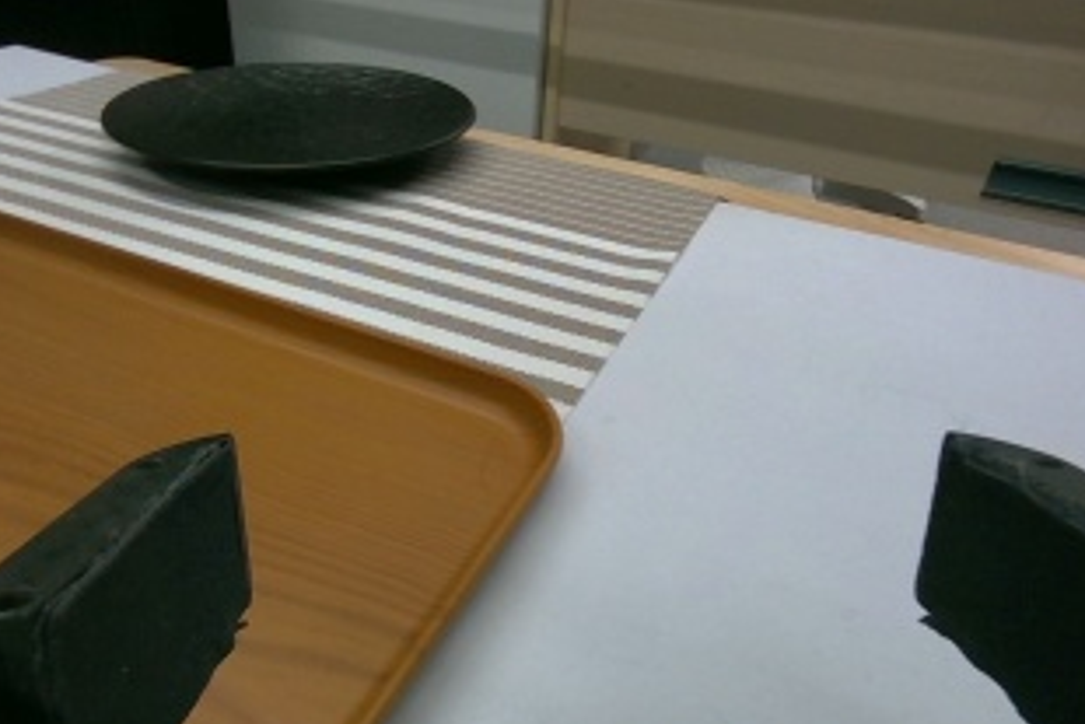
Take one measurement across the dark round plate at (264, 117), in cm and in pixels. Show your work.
Physical span ≈ 20.3 cm
Opposite edges: (103, 117), (474, 117)
Apparent span = 474 - 103 = 371 px
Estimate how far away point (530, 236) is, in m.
0.366
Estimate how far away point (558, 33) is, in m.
1.432
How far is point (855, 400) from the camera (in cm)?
27.4
